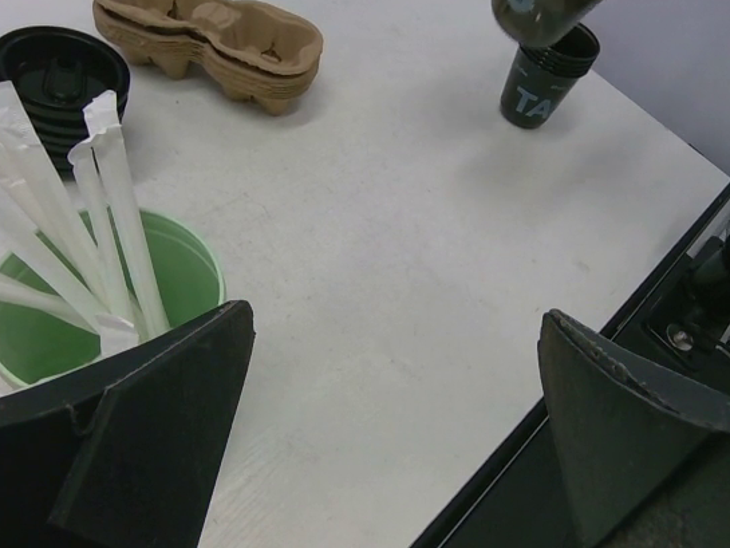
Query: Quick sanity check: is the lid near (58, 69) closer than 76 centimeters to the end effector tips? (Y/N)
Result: Y.
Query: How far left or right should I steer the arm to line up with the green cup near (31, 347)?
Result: Left 190 millimeters.
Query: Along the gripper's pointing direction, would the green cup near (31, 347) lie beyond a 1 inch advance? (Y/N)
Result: Y.
